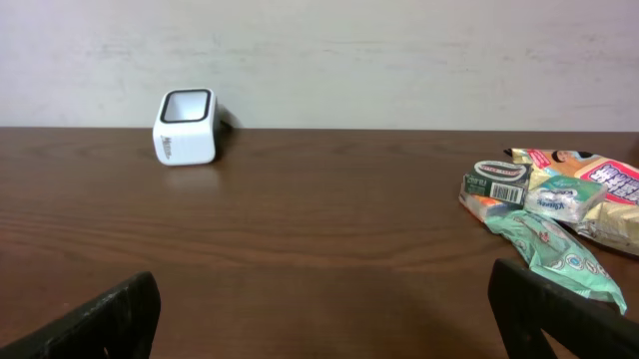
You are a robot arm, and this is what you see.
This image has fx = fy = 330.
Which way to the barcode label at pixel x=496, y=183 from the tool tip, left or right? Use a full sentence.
To center on the barcode label at pixel x=496, y=183, the arm must translate right.
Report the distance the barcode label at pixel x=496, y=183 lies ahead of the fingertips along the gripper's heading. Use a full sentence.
The barcode label at pixel x=496, y=183 lies ahead of the gripper tips, along the gripper axis, by 25.9 cm.
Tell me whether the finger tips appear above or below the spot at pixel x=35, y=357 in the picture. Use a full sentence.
In the picture, the finger tips are above the spot at pixel x=35, y=357.
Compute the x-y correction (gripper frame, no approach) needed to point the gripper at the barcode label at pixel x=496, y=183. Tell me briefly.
It's 20.2 cm to the right and 8.6 cm down.
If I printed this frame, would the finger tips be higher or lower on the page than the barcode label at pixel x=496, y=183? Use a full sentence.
In the frame, the finger tips appear lower than the barcode label at pixel x=496, y=183.
